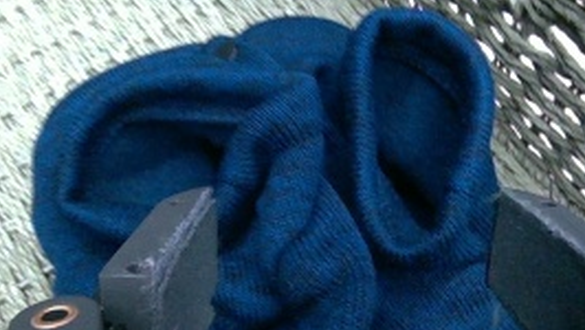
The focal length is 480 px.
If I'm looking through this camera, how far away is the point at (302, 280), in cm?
13.7 centimeters
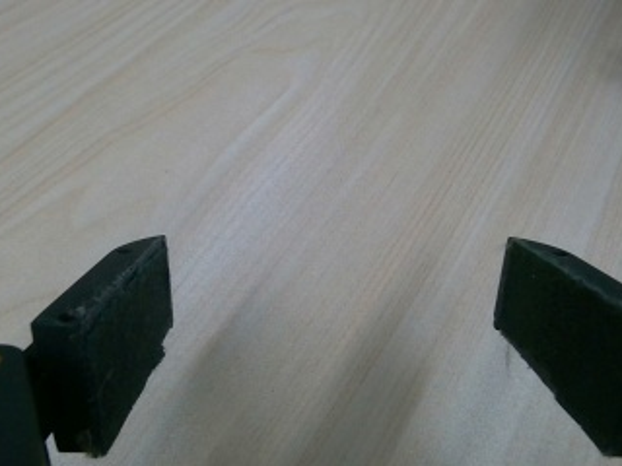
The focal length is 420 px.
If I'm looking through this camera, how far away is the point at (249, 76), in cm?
17.0 centimeters
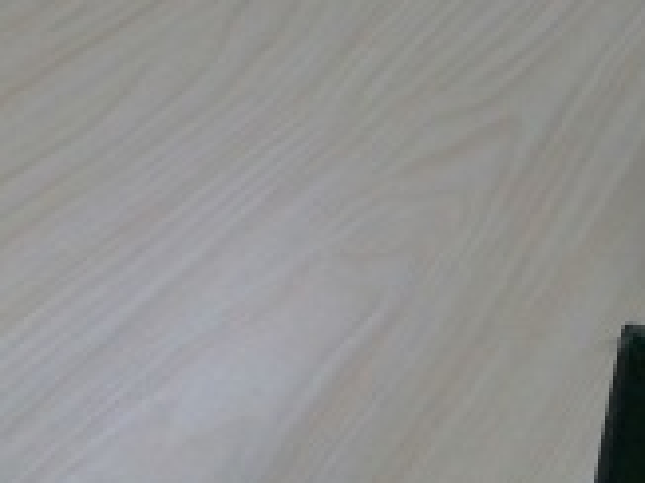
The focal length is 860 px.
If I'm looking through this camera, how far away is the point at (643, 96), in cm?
42.6 centimeters
